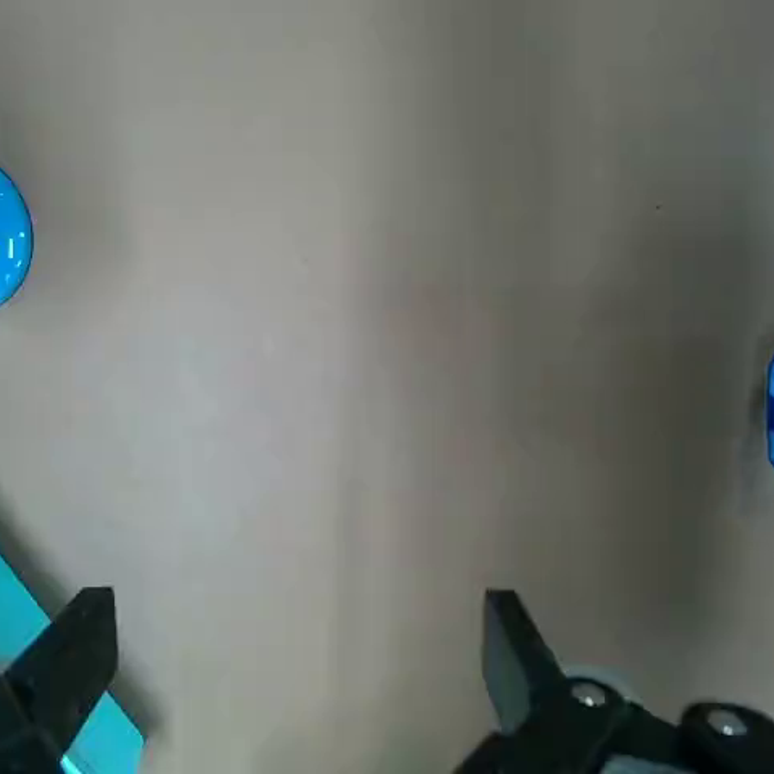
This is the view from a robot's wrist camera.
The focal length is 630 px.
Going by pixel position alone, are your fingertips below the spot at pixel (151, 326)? yes
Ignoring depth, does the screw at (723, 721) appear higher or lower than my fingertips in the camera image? lower
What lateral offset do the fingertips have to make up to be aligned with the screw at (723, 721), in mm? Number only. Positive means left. -65
